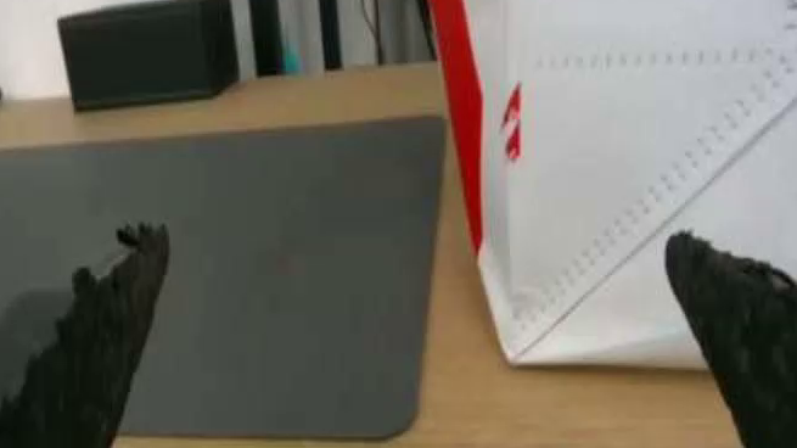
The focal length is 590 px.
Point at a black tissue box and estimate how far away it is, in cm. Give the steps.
Location: (167, 49)
Edges: (66, 64), (234, 42)
Span in pixels = sqrt((234 - 66)^2 + (64 - 42)^2) = 169 px
Physical span: about 22.5 cm
Depth = focal length * physical span / span in pixels = 590 * 22.5 / 169 = 78.6 cm
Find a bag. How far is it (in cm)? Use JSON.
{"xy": [690, 4], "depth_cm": 20.2}
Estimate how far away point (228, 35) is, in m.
0.859
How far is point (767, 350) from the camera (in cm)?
9.4
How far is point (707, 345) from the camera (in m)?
0.110
